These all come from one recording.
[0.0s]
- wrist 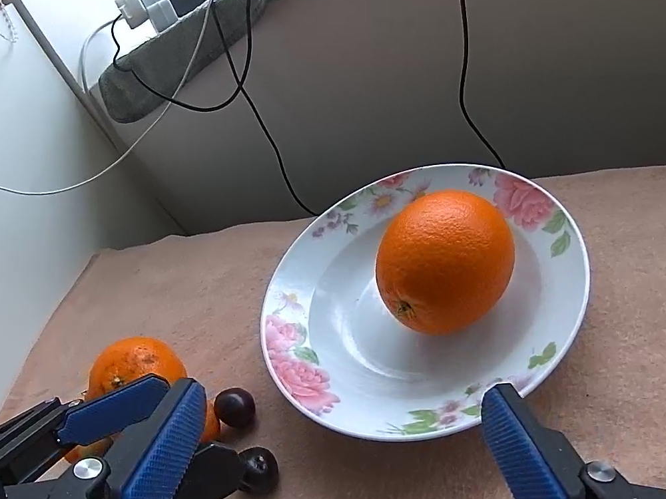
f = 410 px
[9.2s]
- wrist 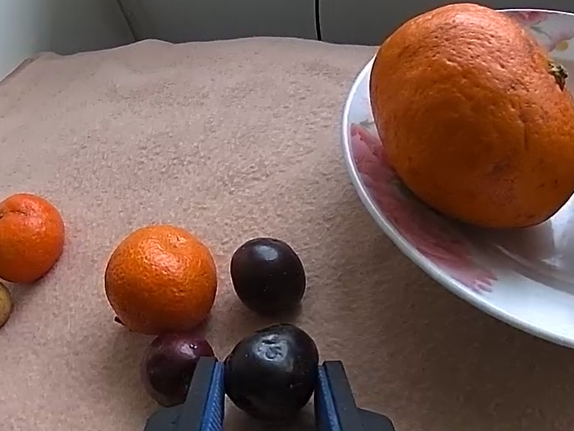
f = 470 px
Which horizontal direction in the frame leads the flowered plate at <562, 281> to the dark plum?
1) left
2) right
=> 1
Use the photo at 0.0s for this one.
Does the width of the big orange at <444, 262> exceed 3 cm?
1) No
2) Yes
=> 2
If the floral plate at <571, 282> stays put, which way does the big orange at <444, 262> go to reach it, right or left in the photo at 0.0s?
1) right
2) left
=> 1
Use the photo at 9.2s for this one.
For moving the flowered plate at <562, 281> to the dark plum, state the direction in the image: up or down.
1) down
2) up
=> 1
